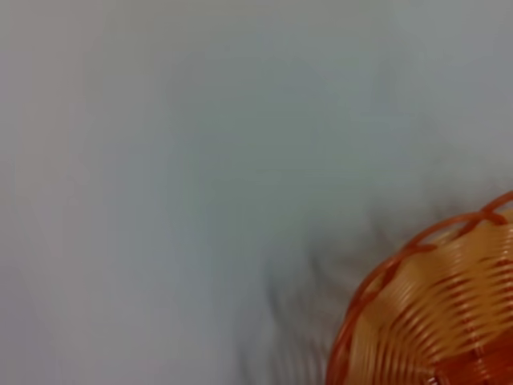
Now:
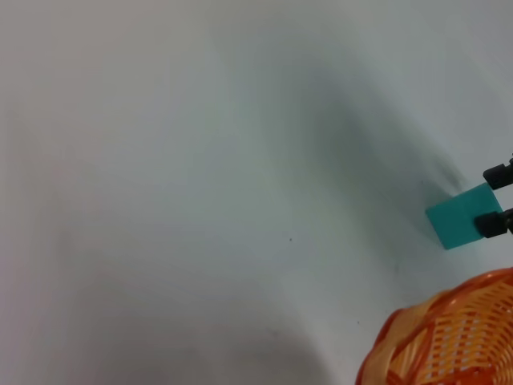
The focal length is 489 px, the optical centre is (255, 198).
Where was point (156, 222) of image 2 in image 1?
[503, 69]
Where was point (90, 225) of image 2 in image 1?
[414, 61]
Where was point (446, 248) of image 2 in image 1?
out of view
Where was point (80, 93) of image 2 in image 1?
out of view
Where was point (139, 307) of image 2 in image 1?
[469, 182]
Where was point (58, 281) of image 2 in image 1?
[368, 129]
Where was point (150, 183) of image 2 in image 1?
[499, 14]
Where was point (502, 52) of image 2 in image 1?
out of view
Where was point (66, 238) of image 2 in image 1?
[382, 73]
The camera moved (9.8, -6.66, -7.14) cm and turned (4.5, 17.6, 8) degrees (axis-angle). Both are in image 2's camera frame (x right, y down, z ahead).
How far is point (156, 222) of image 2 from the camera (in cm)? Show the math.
Match in image 1: (503, 69)
Lens distortion: small
With the camera's turn undone = (503, 69) rotated by (-4.5, -17.6, -8) degrees = (318, 100)
Disparity in x = 318 − 156 = 162 px
Pixels from centre = 318 − 255 = 63 px
Depth = (focal length × move right − pixels from centre × move ahead) ÷ disparity = (489 × 9.8 − 63 × (-7.14)) ÷ 162 = (4792.2 − (-449.82)) ÷ 162 = 5242.02 ÷ 162 = 32.4 cm
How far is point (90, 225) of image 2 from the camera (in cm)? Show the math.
Match in image 1: (414, 61)
Lens distortion: small
With the camera's turn undone = (414, 61) rotated by (-4.5, -17.6, -8) degrees = (241, 97)
Disparity in x = 241 − 90 = 151 px
Pixels from centre = 241 − 255 = -14 px
Depth = (focal length × move right − pixels from centre × move ahead) ÷ disparity = (489 × 9.8 − (-14) × (-7.14)) ÷ 151 = (4792.2 − 99.96) ÷ 151 = 4692.24 ÷ 151 = 31.1 cm
